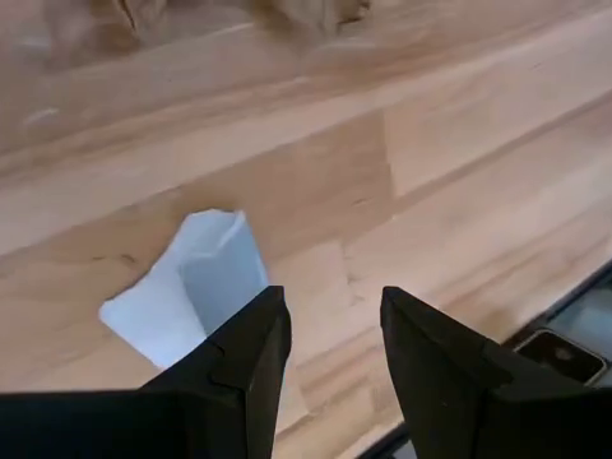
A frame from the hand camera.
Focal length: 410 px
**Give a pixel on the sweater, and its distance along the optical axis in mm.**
Not in the image

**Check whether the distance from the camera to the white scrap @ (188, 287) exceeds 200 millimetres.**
No

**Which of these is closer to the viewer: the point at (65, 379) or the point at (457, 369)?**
point at (457, 369)

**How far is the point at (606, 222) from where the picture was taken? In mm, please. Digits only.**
318

